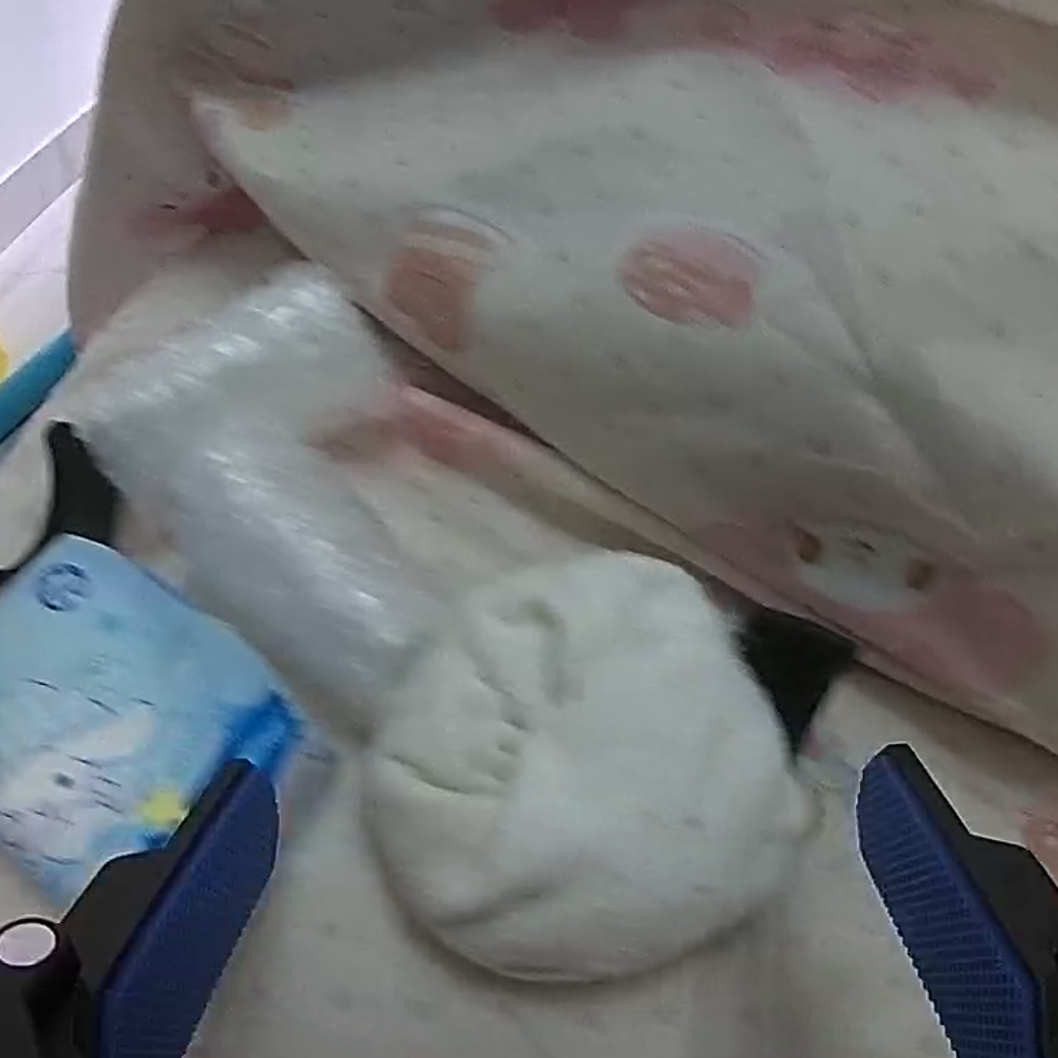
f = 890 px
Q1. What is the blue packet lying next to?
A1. A shiny, clear plastic item

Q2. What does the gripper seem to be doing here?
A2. It seems to be reaching toward a soft, whitish bundle, perhaps to pick it up.

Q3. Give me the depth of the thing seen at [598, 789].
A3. 4.7 in

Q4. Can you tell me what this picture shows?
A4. A gripper with two blue-padded jaws is open around a soft whitish bundle, with shiny clear plastic, a light blue packet and pale fabric with pink and orange patterns nearby.

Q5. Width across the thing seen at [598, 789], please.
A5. 2.7 in

